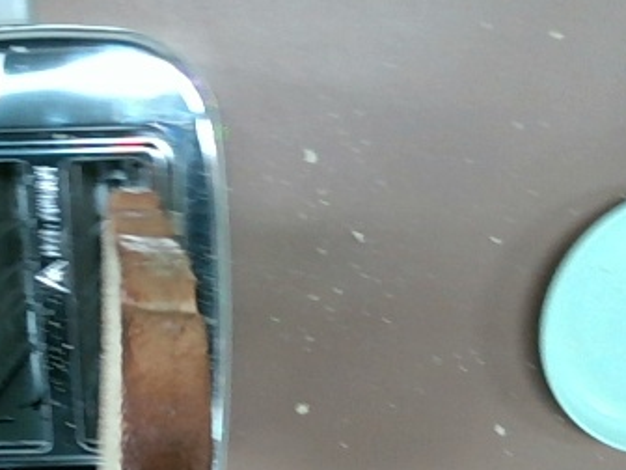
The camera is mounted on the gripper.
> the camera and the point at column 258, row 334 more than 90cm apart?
No
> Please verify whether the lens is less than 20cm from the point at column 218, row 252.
No
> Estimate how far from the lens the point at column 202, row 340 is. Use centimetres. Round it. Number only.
15
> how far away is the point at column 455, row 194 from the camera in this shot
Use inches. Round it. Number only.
21
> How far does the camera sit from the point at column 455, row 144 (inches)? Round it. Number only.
20
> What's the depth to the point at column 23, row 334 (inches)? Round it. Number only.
12
